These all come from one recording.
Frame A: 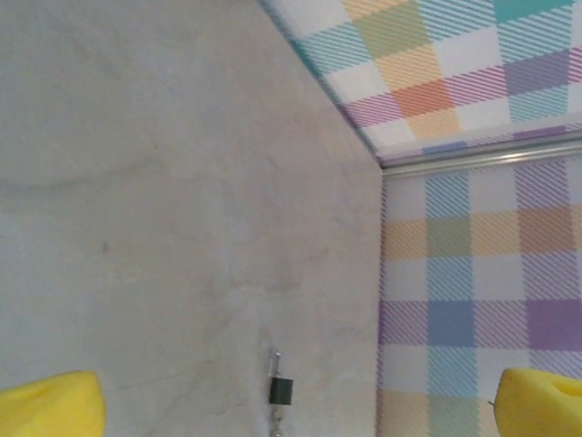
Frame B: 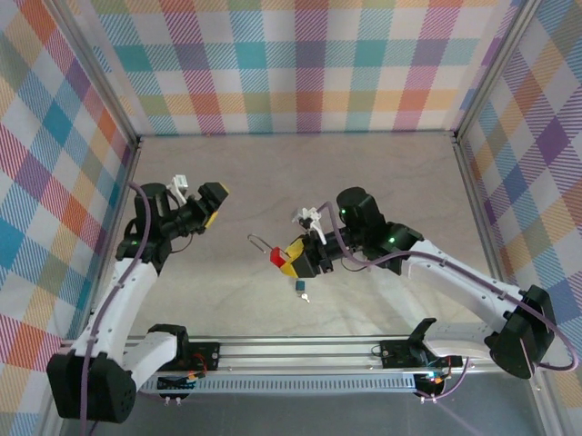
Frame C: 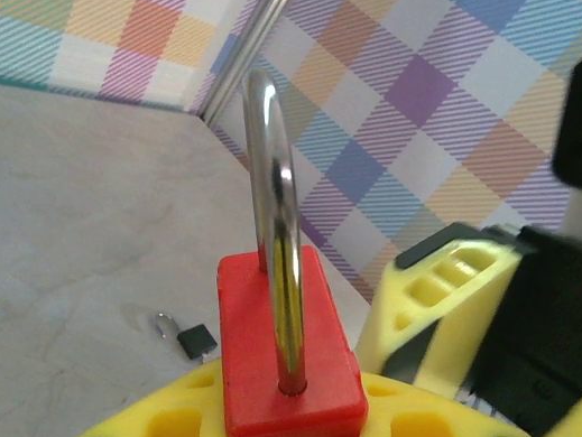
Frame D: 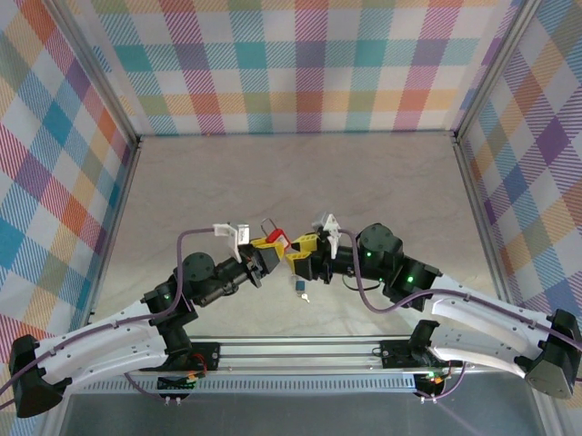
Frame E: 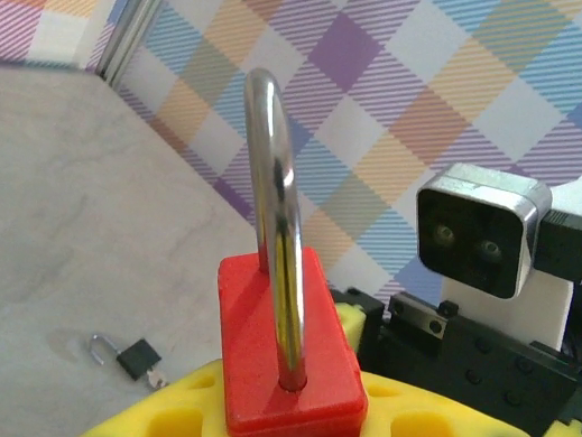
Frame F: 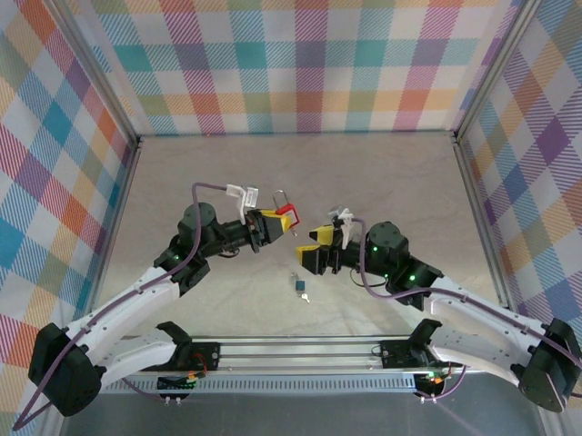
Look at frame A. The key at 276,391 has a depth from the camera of 483 mm.
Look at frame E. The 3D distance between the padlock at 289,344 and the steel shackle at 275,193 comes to 21 mm.
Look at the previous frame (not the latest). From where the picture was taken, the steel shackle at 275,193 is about 58 mm away.
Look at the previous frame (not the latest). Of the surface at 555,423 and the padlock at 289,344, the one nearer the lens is the padlock at 289,344.
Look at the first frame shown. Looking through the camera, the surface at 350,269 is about 727 mm away.
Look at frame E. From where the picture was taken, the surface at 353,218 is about 755 mm away.
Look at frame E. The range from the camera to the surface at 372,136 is 712 mm.
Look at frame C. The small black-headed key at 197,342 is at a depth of 435 mm.
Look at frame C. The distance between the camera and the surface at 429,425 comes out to 66 mm.
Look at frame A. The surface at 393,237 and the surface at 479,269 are 187 mm apart.
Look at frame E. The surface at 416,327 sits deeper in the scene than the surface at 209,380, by 125 mm.
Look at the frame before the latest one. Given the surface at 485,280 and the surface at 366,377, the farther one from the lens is the surface at 485,280.
